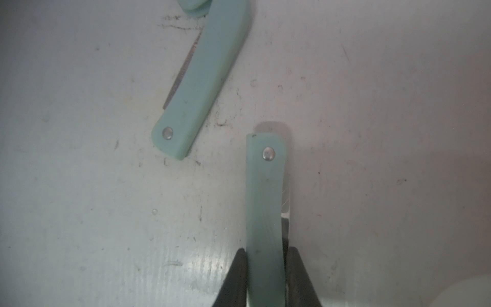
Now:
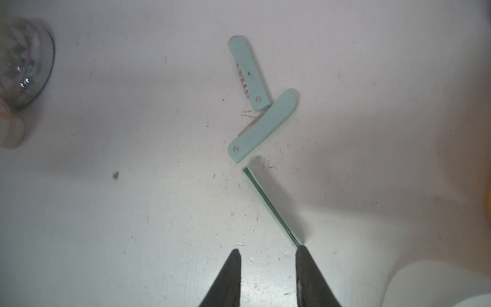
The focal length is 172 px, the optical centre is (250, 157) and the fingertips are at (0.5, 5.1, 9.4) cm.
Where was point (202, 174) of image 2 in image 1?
[95, 143]
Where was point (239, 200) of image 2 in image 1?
[166, 186]
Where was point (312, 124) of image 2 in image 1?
[296, 43]
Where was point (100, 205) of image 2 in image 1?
out of view
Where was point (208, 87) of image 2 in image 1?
out of view
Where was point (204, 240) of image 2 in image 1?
[108, 260]
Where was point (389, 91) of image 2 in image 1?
out of view
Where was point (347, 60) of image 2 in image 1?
out of view
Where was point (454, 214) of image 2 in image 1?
out of view
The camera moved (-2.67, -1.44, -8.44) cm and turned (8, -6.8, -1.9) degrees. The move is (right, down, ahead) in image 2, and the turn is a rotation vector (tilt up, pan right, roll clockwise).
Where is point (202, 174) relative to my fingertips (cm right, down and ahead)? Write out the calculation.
Same point in image 1: (95, 143)
Lens distortion: small
Corrected for the turn = (95, 143) rotated by (-8, 6.8, 1.9) degrees = (129, 163)
Disparity in x = 129 - 202 = -73 px
Pixels from centre = 129 - 250 = -121 px
Depth = (focal length * move right - pixels from centre * move ahead) / disparity = (172 * (-2.67) - (-121) * (-8.44)) / (-73) = (-459.24 - 1021.24) / (-73) = -1480.48 / (-73) = 20.3 cm
Right of the camera = (x - centre x) * depth / focal length = (202 - 250) * 20.3 / 172 = -5.7 cm
Down from the camera = (y - centre y) * depth / focal length = (174 - 157) * 20.3 / 172 = 2.0 cm
Offset = (right, down, depth) - fingertips = (-5.7, 2.0, 20.3) - (0.5, 5.1, 9.4) = (-6.2, -3.1, 10.9) cm
Between the fingers? no
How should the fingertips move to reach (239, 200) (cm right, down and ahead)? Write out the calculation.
Same point in image 1: (166, 186)
Lens distortion: small
Corrected for the turn = (166, 186) rotated by (-8, 6.8, 1.9) degrees = (187, 207)
Disparity in x = 187 - 239 = -52 px
Pixels from centre = 187 - 250 = -63 px
Depth = (focal length * move right - pixels from centre * move ahead) / disparity = (172 * (-2.67) - (-63) * (-8.44)) / (-52) = (-459.24 - 531.72) / (-52) = -990.96 / (-52) = 19.1 cm
Right of the camera ~ -1.3 cm
Down from the camera ~ 4.5 cm
Offset = (right, down, depth) - fingertips = (-1.3, 4.5, 19.1) - (0.5, 5.1, 9.4) = (-1.8, -0.6, 9.7) cm
Between the fingers? no
